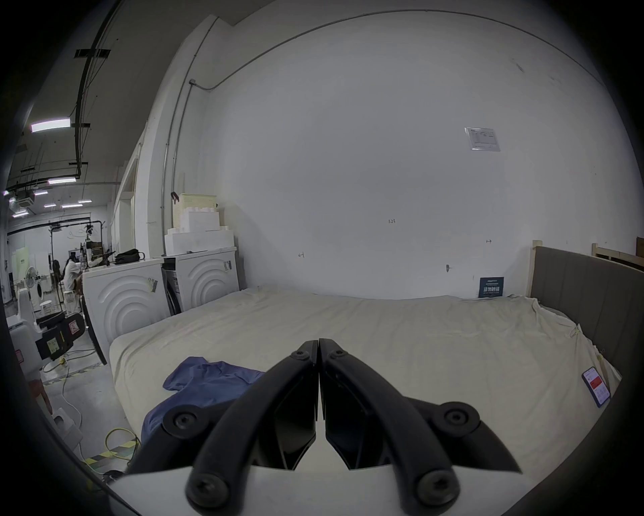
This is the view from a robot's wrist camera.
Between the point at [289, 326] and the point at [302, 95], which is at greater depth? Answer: point at [302, 95]
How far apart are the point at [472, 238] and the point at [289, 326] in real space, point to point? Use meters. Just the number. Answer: 1.106
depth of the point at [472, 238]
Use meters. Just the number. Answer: 0.887
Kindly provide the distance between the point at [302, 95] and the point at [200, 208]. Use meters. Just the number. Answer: 1.231
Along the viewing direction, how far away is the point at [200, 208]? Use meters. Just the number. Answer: 1.256
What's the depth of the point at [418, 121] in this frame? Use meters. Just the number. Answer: 0.898
